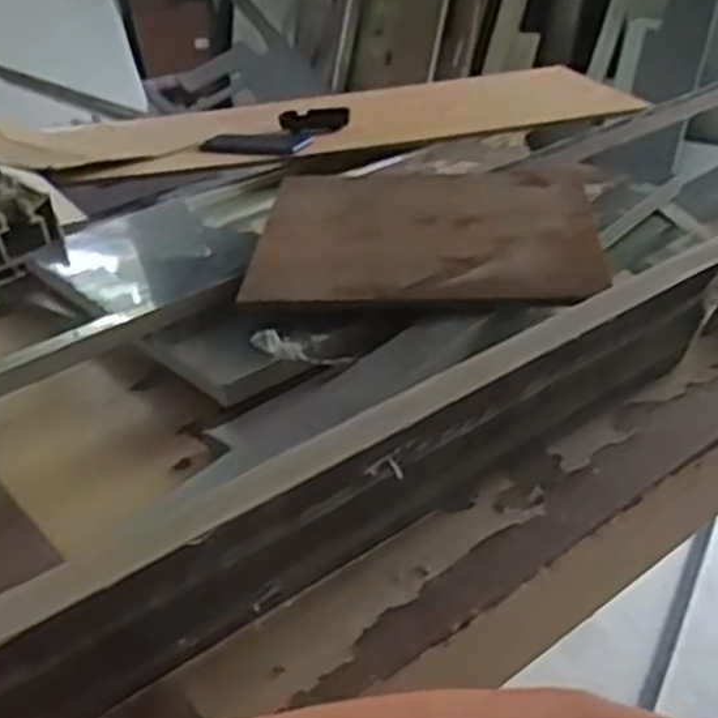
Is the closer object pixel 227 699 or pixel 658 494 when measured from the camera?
pixel 227 699

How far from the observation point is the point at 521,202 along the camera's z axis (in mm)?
818

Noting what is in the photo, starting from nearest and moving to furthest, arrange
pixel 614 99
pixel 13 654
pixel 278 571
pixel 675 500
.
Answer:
pixel 13 654 < pixel 278 571 < pixel 675 500 < pixel 614 99

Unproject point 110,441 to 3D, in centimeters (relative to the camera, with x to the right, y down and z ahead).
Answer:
(-17.4, 5.8, 66.0)

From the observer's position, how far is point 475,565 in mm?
501

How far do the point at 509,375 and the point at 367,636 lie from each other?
5.90 inches

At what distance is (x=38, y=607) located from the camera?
1.137ft

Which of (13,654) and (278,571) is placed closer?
(13,654)

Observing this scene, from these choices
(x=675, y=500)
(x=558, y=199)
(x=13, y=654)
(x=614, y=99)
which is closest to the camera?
(x=13, y=654)

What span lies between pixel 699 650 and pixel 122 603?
143.7 centimetres

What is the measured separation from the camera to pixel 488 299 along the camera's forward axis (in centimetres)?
67.8

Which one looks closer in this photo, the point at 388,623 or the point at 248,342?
the point at 388,623

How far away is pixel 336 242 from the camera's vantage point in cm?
79.9

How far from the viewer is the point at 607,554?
0.507 m

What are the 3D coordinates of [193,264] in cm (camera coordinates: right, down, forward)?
(-14.6, -8.4, 84.2)

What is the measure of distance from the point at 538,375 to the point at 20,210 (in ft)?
2.068

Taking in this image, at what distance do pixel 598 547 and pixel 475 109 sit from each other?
4.020 feet

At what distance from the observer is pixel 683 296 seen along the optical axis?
1.935 ft

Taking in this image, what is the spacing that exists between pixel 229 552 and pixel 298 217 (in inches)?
19.51

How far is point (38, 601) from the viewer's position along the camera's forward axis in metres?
0.351

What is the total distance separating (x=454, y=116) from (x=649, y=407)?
1105mm

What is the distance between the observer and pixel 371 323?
67.8cm

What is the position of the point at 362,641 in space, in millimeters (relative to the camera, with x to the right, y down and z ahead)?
(2, 139, 461)
